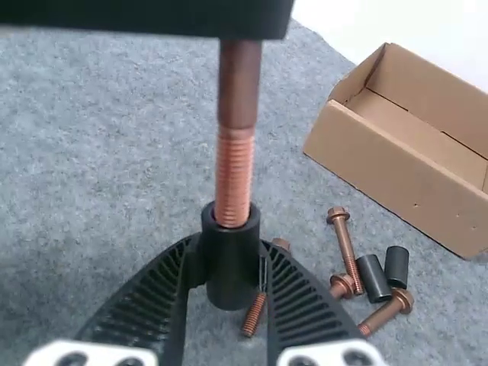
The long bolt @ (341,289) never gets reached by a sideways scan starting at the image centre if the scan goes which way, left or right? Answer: left
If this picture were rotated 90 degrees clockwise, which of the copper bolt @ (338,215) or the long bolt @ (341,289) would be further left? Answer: the long bolt
